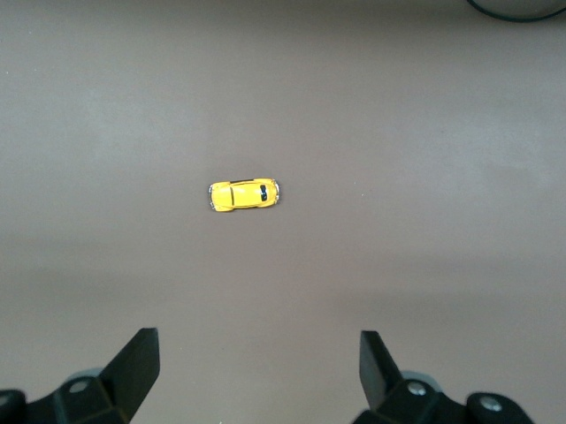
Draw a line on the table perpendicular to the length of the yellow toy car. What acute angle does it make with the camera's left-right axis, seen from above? approx. 81 deg
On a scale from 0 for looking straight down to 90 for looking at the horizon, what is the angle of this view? approx. 6 deg
